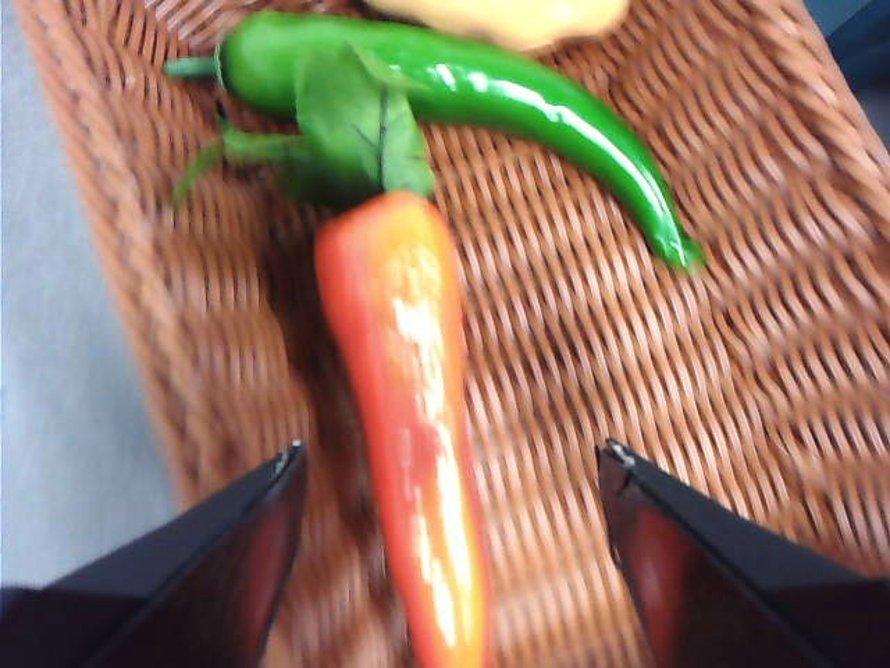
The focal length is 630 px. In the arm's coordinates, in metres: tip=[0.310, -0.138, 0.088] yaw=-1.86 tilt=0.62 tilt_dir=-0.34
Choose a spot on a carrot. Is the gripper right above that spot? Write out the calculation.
Carrot: pixel (403, 404)
Going straight down, the gripper lands at: (451, 472)
Offset right in the picture ≈ -0.012 m
Offset up in the picture ≈ 0.017 m
Picture right, in the arm's axes = (cos(yaw), sin(yaw)) = (cos(-1.86), sin(-1.86)) = (-0.285, -0.958)
Picture up, in the arm's axes = (-sin(yaw), cos(yaw)) = (0.958, -0.285)
Move = offset right · picture right + offset up · picture up = -0.012 · (-0.285, -0.958) + 0.017 · (0.958, -0.285) = (0.020, 0.007) m
New position = tip + move = (0.310, -0.138) + (0.020, 0.007) = (0.330, -0.131) m
Length of the move = √(0.020² + 0.007²) = 0.021 m
Lined up (within 0.02 m)? 0.021 ≥ 0.02, so no
